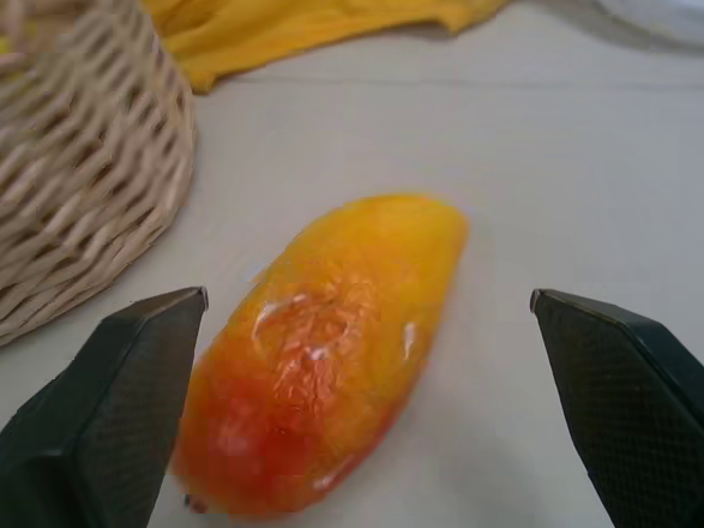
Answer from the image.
Ranking the point at (140, 285) and the point at (250, 390) by distance from the camera, which comes out farther?
the point at (140, 285)
Ranking the point at (179, 121) and the point at (356, 37) by distance from the camera, which comes out farther?
the point at (356, 37)
Ranking the point at (16, 336) and the point at (251, 23) by distance from the camera, which comes out farther?
the point at (251, 23)
the depth at the point at (161, 241)?
211mm
